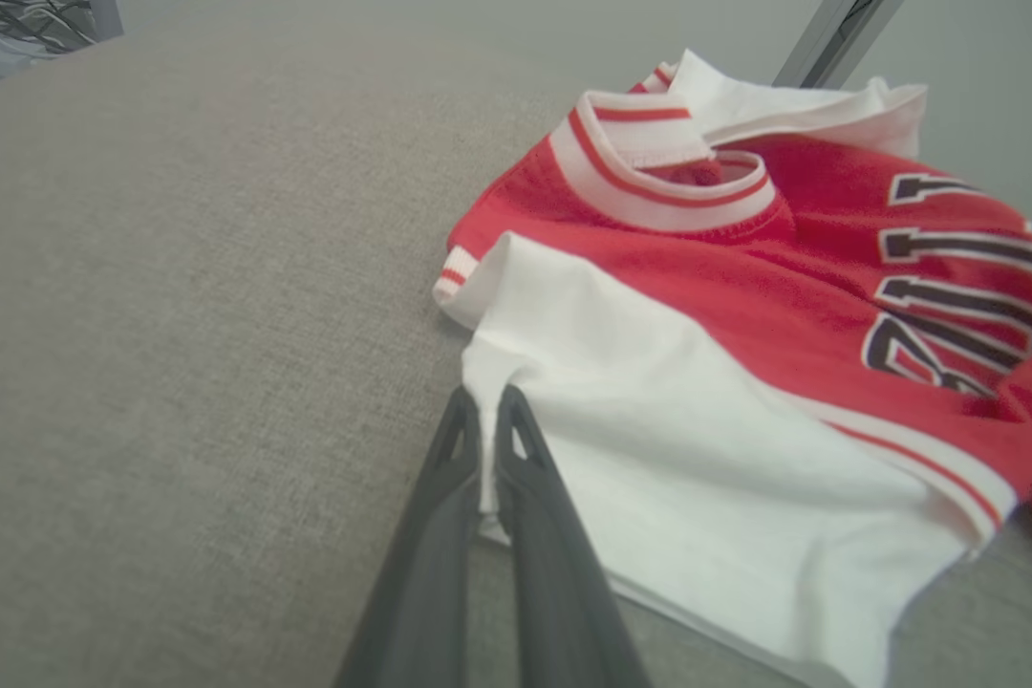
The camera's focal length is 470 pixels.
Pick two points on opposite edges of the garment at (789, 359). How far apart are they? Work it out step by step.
Real size ~ 15.3 cm
Opposite edges: (577, 105), (955, 559)
Size in the image = sqrt((955 - 577)**2 + (559 - 105)**2) = 591 px
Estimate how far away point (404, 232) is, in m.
0.16
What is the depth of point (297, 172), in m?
0.17
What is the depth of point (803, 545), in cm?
10.7
